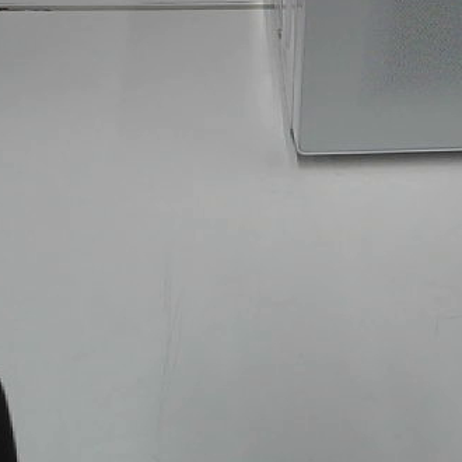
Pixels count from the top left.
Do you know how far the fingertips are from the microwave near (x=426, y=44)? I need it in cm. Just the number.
40.0
